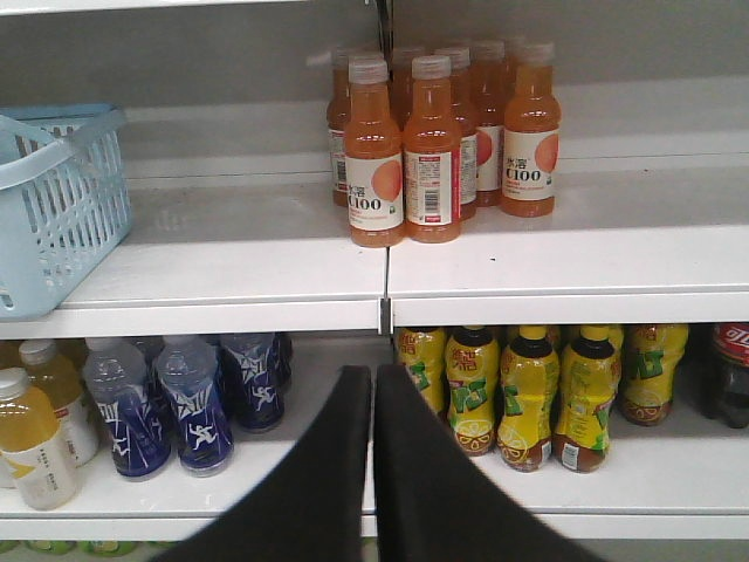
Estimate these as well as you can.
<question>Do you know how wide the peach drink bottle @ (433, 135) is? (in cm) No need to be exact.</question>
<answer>6cm</answer>
